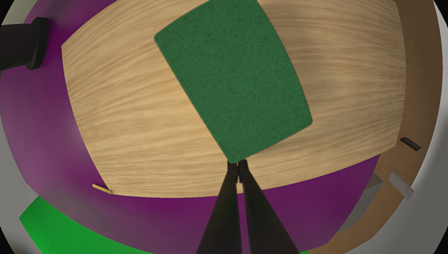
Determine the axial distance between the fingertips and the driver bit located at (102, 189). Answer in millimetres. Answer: 13 millimetres
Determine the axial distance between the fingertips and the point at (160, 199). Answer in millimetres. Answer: 17 millimetres
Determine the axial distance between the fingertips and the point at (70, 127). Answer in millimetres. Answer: 19 millimetres
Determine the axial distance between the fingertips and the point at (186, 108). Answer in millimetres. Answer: 14 millimetres
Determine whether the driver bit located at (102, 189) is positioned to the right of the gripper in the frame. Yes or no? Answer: no
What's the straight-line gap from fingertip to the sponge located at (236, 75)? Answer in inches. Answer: 3.0 inches
